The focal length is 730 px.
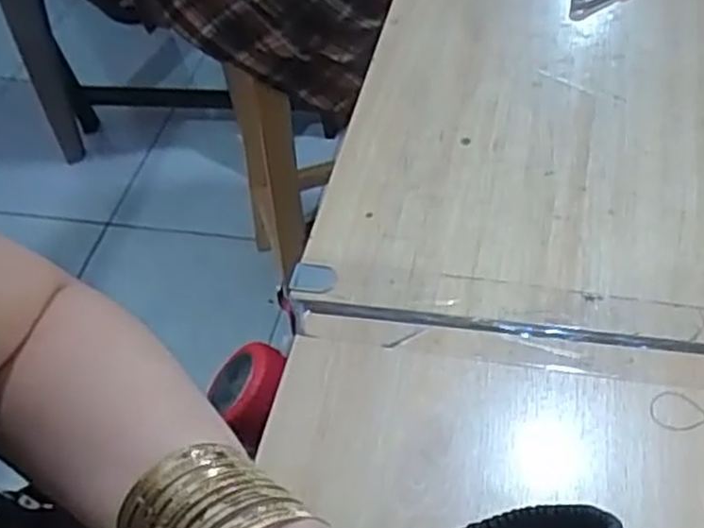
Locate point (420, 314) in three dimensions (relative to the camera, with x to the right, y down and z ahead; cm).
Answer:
(4.6, 3.2, 46.5)

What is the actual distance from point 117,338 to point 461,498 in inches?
7.33

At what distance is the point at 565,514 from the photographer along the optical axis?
12.04 inches

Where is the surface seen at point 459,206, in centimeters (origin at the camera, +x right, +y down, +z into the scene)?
(7.8, -4.1, 51.6)

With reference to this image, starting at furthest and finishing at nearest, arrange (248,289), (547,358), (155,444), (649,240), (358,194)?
(248,289)
(358,194)
(649,240)
(547,358)
(155,444)

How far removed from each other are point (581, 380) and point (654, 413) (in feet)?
0.154

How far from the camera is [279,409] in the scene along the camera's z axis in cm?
43.5

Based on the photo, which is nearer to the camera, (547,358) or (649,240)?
(547,358)

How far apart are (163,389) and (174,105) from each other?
5.096 feet

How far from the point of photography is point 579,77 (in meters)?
0.583

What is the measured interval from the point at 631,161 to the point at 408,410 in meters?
0.256

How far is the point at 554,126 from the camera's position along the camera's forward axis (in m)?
0.556

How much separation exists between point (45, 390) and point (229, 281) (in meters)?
1.258

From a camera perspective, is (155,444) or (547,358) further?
(547,358)

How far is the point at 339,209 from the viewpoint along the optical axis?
0.530m

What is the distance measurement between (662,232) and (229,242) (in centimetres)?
120.8

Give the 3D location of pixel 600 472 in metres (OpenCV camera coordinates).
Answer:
(0.137, 0.116, 0.381)

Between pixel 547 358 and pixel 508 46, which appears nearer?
pixel 547 358

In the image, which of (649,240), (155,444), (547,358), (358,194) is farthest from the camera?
(358,194)

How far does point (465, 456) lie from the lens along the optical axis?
403 millimetres

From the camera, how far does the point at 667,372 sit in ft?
1.350

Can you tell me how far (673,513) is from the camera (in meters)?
0.361

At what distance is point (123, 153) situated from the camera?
1.830 metres
